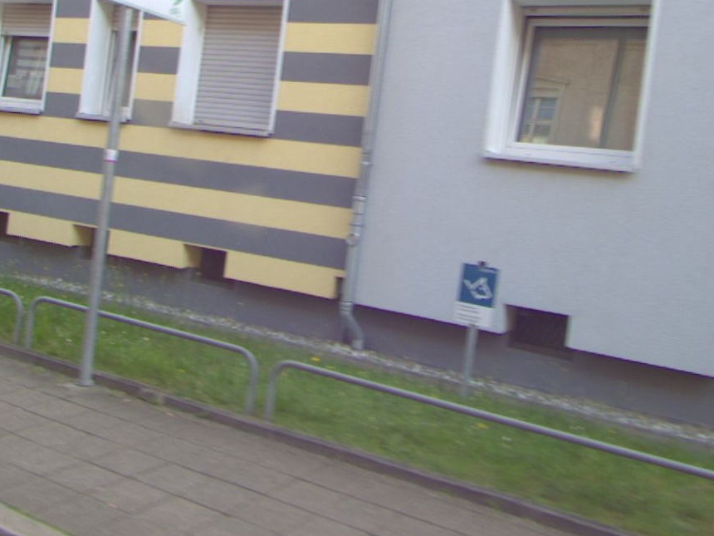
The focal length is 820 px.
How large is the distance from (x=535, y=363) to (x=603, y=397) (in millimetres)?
594

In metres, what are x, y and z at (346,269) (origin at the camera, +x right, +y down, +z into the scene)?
(-0.10, 0.01, 7.63)

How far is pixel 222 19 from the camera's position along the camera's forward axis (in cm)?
863

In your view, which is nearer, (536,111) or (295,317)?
(536,111)

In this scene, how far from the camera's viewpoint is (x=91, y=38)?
9.14m

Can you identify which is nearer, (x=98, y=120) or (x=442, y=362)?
(x=442, y=362)

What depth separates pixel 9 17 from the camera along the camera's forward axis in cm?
1003

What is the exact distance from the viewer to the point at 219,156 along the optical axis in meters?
8.31

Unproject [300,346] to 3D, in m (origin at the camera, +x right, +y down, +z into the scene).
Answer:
(-0.51, 0.68, 7.44)

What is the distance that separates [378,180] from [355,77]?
37.9 inches

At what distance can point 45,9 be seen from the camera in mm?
9797

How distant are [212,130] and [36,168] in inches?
102

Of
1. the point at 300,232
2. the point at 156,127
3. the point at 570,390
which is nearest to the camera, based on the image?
the point at 570,390

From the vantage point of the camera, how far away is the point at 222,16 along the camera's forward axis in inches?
339

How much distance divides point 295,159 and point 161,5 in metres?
2.55

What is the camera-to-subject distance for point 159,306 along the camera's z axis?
28.9ft

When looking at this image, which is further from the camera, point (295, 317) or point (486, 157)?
point (295, 317)

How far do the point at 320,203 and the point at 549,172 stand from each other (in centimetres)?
221

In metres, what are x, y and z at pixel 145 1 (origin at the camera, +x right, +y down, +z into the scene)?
(-1.44, -1.74, 5.46)

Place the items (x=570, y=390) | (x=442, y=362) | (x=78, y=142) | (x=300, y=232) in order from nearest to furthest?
(x=570, y=390)
(x=442, y=362)
(x=300, y=232)
(x=78, y=142)

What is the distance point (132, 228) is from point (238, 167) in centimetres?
147

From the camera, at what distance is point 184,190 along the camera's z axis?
8515 millimetres

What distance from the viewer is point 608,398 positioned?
6.60 metres
